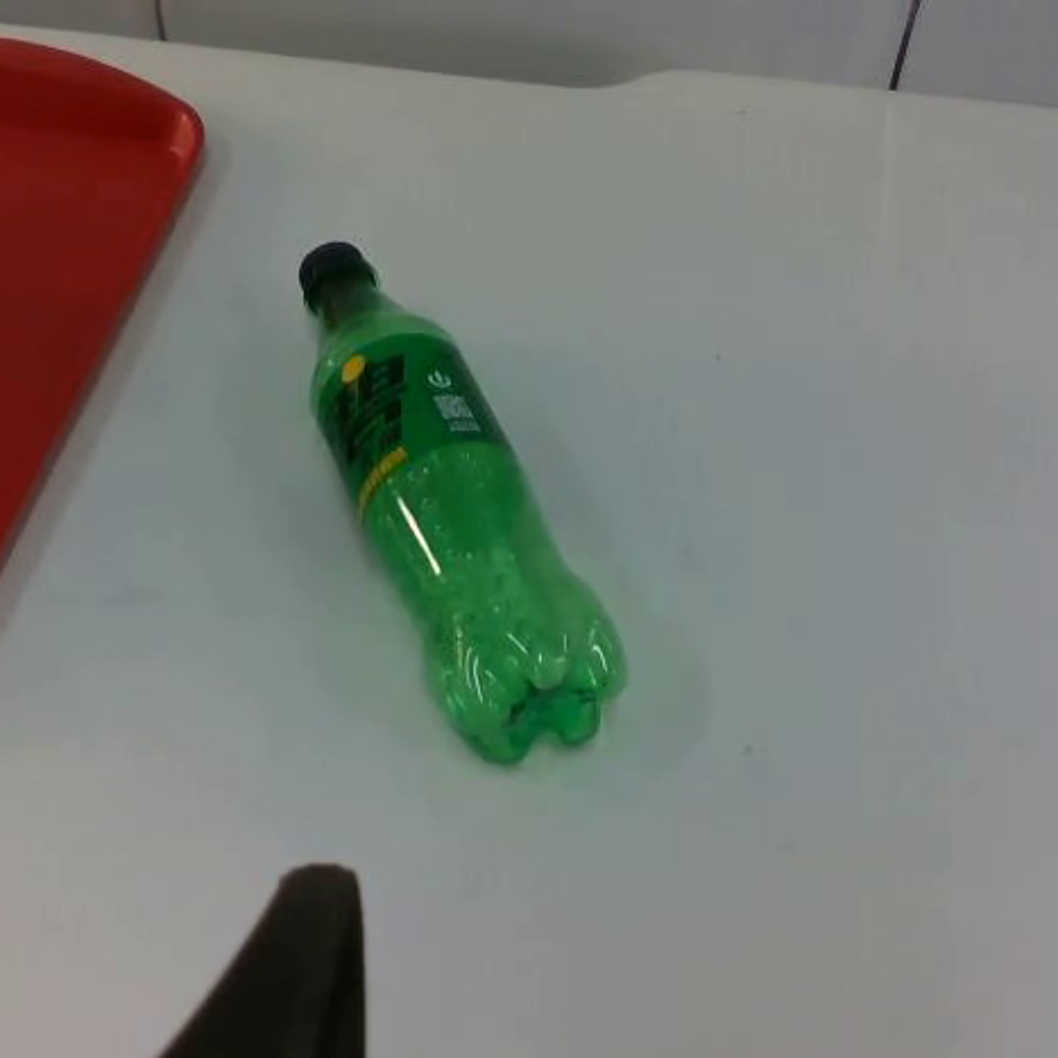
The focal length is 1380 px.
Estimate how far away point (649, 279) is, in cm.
62.0
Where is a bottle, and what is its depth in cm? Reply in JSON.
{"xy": [522, 644], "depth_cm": 43.8}
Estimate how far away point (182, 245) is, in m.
0.64
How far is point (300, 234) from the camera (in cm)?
64.3
